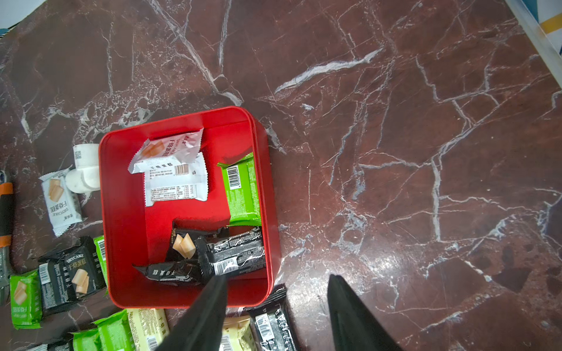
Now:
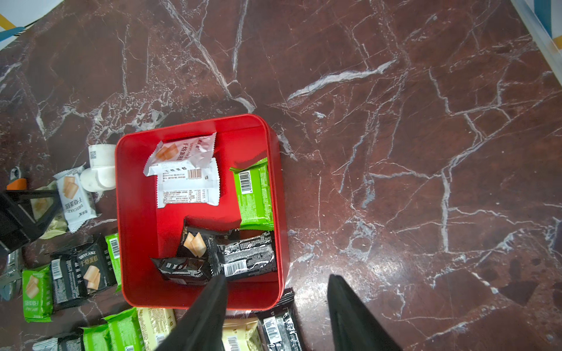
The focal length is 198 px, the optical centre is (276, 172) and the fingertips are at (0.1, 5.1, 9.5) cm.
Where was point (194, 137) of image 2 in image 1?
[181, 133]
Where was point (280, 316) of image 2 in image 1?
[273, 312]
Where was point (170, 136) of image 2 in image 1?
[156, 133]
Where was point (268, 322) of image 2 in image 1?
[260, 319]
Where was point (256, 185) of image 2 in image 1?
[245, 180]
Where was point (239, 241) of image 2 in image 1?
[228, 238]
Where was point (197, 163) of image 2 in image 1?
[182, 159]
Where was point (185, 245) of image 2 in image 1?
[174, 247]
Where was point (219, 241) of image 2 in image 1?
[209, 240]
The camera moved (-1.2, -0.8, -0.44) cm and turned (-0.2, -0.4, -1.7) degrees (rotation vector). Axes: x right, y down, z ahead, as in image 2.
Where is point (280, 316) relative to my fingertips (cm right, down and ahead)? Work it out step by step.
Match in image 1: (273, 312)
Lens distortion: small
With the camera's turn undone = (273, 312) rotated by (0.2, 0.4, 1.7) degrees = (270, 311)
Parallax in x = 270 - 280 = -10 px
Pixels from centre = 270 - 276 = -6 px
Depth = (focal length * move right - pixels from centre * move ahead) / parallax = (198 * (-1.2) - (-6) * (-0.44)) / (-10) = (-237.6 - 2.64) / (-10) = -240.24 / (-10) = 24.0 cm
Right of the camera ≈ 0.6 cm
Down from the camera ≈ 16.2 cm
Offset = (right, down, depth) - fingertips = (0.6, 16.2, 24.0) - (0.1, 5.1, 9.5) = (0.5, 11.1, 14.5) cm
Between the fingers? no
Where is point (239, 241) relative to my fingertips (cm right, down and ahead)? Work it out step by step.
Match in image 1: (228, 238)
Lens distortion: small
With the camera's turn undone = (228, 238) rotated by (0.2, 0.4, 1.7) degrees = (228, 236)
Parallax in x = 228 - 239 = -11 px
Pixels from centre = 228 - 276 = -48 px
Depth = (focal length * move right - pixels from centre * move ahead) / parallax = (198 * (-1.2) - (-48) * (-0.44)) / (-11) = (-237.6 - 21.12) / (-11) = -258.72 / (-11) = 23.5 cm
Right of the camera ≈ -4.4 cm
Down from the camera ≈ 7.6 cm
Offset = (right, down, depth) - fingertips = (-4.4, 7.6, 23.5) - (0.1, 5.1, 9.5) = (-4.5, 2.5, 14.0) cm
Between the fingers? no
